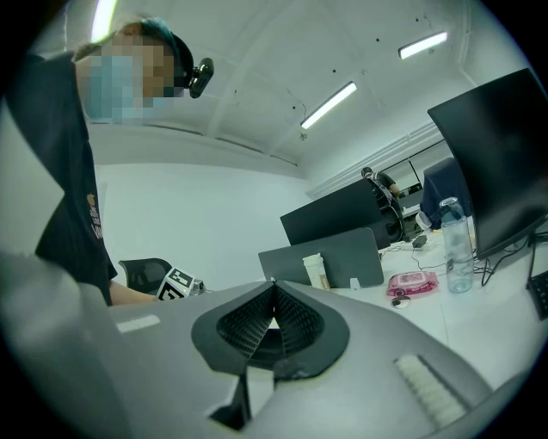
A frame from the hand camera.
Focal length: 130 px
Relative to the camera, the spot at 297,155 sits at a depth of 372 cm.
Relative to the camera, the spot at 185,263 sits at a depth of 135 cm.
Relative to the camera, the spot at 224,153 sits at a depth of 237 cm.
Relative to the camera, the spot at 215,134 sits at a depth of 227 cm.
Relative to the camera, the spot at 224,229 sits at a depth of 180 cm.
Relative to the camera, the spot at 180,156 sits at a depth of 177 cm.
